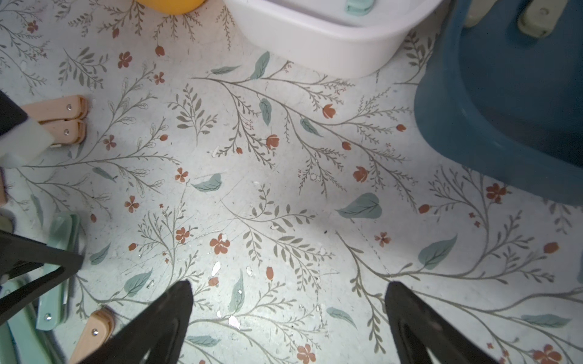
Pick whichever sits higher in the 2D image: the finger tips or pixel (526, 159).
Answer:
Pixel (526, 159) is higher in the 2D image.
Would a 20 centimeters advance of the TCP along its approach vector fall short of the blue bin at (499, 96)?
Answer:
No.
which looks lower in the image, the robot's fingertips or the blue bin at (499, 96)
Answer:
In the image, the robot's fingertips appear lower than the blue bin at (499, 96).
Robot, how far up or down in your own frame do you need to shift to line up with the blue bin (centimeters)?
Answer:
Approximately 7.1 centimeters up.
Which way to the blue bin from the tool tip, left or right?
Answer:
Should be right.
